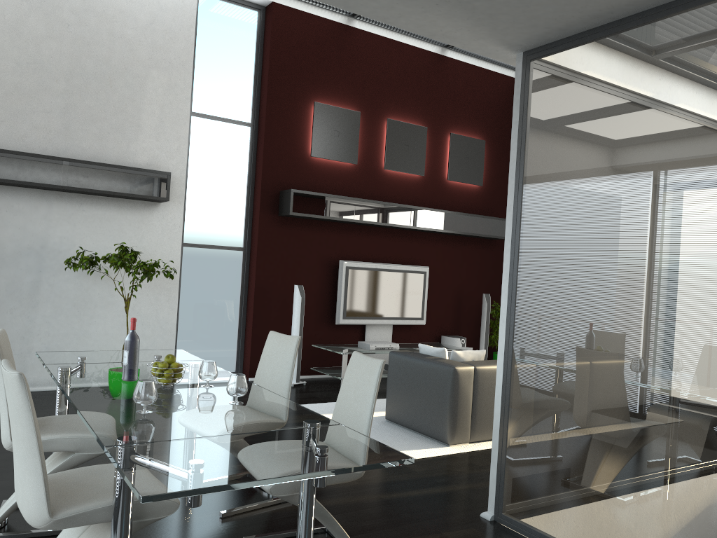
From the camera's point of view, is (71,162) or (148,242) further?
(148,242)

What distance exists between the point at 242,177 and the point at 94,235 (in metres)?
1.86

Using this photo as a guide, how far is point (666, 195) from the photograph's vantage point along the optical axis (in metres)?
2.81

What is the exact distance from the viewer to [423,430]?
5262 millimetres

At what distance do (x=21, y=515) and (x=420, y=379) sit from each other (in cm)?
312

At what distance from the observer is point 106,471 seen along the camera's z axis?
102 inches

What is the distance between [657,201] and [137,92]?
5.47 metres

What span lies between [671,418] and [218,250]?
5.56 meters

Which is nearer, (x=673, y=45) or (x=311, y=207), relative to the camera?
(x=673, y=45)

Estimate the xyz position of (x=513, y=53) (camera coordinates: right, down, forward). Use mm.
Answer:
(902, -1252, 3612)

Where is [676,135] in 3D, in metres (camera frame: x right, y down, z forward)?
(1.42, -0.60, 2.79)

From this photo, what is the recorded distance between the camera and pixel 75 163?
5978mm

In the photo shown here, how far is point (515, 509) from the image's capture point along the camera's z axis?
136 inches

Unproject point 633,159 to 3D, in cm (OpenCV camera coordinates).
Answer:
(131, -52, 296)

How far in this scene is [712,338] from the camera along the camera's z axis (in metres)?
2.60

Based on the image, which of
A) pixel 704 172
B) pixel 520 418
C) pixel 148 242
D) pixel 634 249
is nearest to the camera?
pixel 704 172

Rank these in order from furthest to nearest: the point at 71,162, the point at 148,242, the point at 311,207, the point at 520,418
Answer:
the point at 311,207 > the point at 148,242 > the point at 71,162 > the point at 520,418

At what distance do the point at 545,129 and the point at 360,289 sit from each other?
4.74 m

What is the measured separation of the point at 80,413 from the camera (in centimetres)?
251

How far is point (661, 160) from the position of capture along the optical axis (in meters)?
2.84

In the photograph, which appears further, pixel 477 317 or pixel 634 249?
pixel 477 317

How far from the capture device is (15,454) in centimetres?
229

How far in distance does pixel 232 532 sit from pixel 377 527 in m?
0.77
